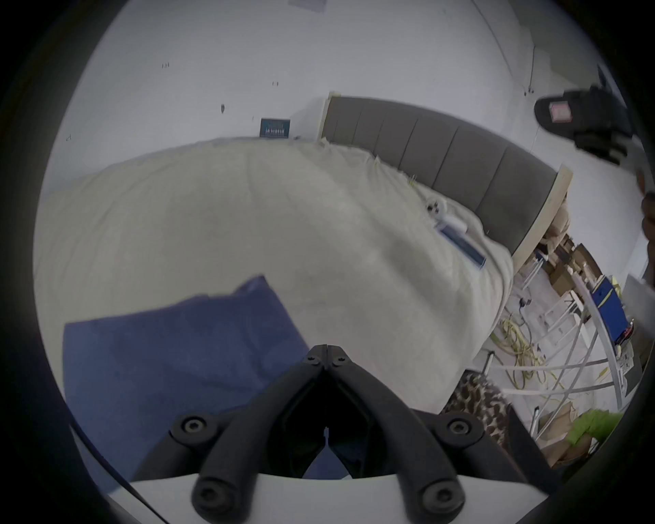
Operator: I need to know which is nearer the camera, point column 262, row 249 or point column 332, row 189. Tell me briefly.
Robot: Point column 262, row 249, it seems.
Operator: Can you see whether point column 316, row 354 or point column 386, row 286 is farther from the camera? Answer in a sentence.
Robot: I'd go with point column 386, row 286.
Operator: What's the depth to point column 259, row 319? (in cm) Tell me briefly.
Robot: Roughly 17.1 cm.
